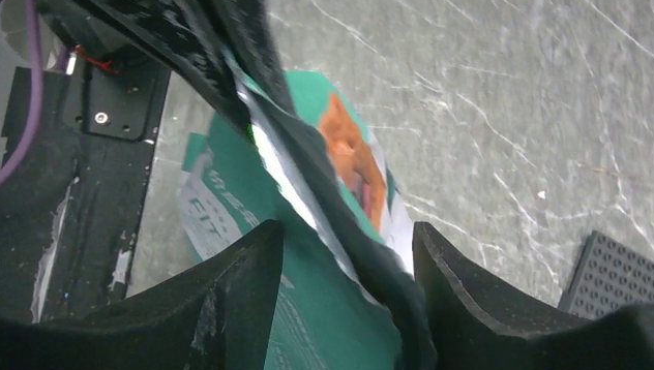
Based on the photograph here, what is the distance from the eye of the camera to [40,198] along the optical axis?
0.420 metres

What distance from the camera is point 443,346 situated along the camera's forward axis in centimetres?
9.2

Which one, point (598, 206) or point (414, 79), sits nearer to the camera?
point (414, 79)

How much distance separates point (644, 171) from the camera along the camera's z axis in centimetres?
55.5

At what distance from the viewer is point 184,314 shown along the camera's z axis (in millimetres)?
76

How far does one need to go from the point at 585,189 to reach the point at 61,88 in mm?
584

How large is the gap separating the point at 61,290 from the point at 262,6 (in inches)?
16.45

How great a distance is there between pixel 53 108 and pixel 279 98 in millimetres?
396

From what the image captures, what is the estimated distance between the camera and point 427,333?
0.346ft

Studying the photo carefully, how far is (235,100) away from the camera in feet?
0.351

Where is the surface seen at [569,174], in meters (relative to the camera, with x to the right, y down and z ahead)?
(0.301, -0.013, 0.532)

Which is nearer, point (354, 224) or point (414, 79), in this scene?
point (354, 224)

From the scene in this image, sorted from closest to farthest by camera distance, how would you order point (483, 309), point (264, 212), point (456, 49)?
point (483, 309) < point (264, 212) < point (456, 49)

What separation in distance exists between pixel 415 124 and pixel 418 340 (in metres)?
0.412

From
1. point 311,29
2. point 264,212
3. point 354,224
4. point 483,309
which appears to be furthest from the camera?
point 311,29

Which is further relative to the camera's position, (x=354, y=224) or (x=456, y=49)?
(x=456, y=49)

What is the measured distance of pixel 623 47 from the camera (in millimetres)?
561

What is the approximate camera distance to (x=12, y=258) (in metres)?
0.413

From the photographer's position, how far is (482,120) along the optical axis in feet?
1.685

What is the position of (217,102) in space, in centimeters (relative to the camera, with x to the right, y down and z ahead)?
(-2.6, -2.0, 11.0)

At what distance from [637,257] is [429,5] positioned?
1.301ft

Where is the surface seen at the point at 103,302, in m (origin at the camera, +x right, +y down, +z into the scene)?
(-0.203, 0.107, 0.429)

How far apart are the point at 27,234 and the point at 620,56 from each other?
2.302 ft
